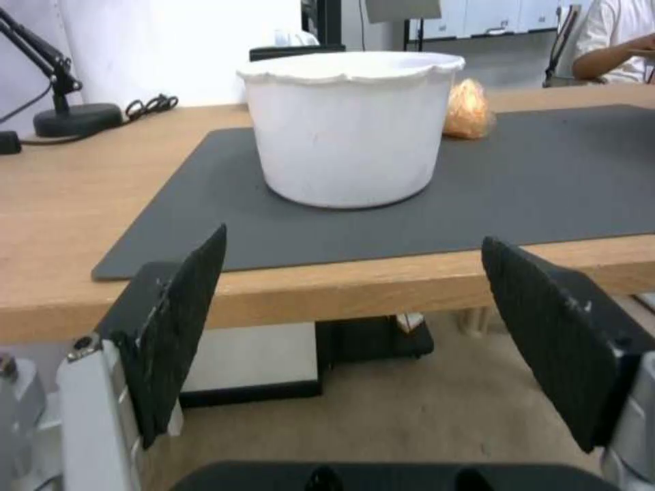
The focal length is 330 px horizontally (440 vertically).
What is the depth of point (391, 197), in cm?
33.6
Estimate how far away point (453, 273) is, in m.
0.261
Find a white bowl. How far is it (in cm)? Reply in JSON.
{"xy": [348, 123], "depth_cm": 28.6}
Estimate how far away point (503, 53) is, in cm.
295.4
